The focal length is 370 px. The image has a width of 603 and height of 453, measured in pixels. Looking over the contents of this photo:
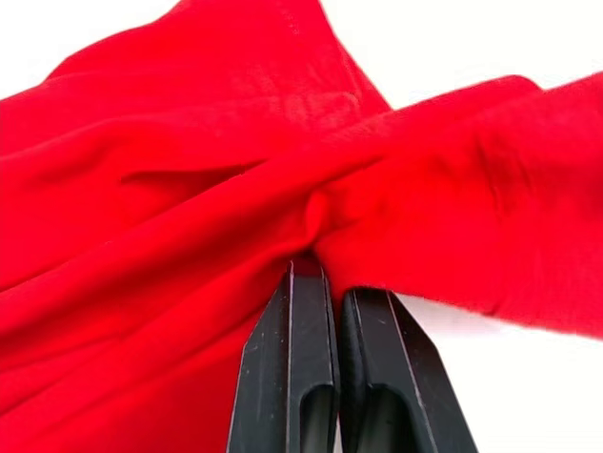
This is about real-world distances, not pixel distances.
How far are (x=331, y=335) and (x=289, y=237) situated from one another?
0.03 metres

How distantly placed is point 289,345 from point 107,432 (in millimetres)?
65

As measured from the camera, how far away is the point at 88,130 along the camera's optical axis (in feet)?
0.34

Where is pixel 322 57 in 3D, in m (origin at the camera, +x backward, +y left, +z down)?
(-0.114, -0.006, -0.052)

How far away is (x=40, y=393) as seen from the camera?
9.8cm

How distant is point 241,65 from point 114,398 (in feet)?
0.33

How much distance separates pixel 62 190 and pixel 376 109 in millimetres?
94

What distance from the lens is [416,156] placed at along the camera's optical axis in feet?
0.27

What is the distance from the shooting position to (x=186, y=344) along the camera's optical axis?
9.3 cm

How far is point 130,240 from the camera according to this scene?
0.10 meters

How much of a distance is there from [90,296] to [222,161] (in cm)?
4.9

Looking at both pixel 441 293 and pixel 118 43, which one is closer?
pixel 441 293

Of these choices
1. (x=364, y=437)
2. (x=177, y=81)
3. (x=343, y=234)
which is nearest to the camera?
(x=364, y=437)

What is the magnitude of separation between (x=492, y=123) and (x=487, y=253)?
0.092 ft

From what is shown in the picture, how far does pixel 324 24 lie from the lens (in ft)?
0.39

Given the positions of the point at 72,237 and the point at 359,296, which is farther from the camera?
the point at 72,237

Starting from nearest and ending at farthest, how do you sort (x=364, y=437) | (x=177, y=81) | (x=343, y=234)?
(x=364, y=437) → (x=343, y=234) → (x=177, y=81)

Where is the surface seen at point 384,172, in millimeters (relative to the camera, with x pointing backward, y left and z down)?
(-85, -19, -12)

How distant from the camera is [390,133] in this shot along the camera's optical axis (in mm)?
86

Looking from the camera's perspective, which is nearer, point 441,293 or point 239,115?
point 441,293

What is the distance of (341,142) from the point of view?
8.8cm

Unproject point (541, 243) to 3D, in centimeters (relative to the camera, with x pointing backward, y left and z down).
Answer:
(-7.5, -4.9, 0.4)

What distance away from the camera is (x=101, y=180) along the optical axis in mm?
107
